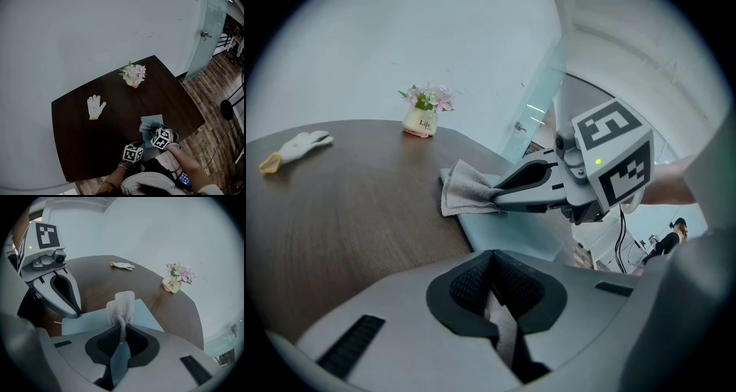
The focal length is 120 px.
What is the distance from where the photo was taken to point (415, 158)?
0.751ft

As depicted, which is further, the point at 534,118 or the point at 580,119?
the point at 534,118

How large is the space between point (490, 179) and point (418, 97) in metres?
0.352

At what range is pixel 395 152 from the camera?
21.3cm

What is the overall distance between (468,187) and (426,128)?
0.366 meters

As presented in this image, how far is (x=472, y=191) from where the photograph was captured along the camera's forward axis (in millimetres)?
154

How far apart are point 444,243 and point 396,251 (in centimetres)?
5.0

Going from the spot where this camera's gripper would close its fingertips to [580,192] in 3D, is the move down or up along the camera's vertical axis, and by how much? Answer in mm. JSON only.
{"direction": "up", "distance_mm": 56}

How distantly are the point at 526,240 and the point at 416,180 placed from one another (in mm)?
204

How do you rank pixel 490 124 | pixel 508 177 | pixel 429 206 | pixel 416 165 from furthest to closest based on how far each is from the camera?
pixel 490 124
pixel 416 165
pixel 508 177
pixel 429 206

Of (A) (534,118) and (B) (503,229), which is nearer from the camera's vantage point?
(B) (503,229)

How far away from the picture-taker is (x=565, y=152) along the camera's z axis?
0.116 meters

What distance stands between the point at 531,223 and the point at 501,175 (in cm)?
19.2

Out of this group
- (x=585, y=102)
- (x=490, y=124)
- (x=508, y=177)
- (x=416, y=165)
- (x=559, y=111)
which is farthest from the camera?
(x=559, y=111)

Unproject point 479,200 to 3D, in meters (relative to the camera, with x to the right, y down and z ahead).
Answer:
(-0.020, 0.007, 0.165)

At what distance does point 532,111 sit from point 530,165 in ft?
5.646

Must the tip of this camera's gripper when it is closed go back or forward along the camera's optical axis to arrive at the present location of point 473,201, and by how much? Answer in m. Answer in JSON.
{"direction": "forward", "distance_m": 0.052}

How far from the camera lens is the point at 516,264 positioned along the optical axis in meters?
0.078

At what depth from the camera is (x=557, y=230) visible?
25.1 cm

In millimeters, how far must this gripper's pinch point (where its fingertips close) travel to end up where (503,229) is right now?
50

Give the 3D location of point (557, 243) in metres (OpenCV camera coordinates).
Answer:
(0.128, 0.097, 0.202)

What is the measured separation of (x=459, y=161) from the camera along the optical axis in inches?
5.98

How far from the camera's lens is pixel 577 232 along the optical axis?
2049 mm

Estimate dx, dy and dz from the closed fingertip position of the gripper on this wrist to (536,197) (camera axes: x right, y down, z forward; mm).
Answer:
(44, -51, 23)

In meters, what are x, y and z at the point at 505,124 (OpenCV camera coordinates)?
(0.133, -0.772, 1.162)

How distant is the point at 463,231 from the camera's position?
5.61 inches
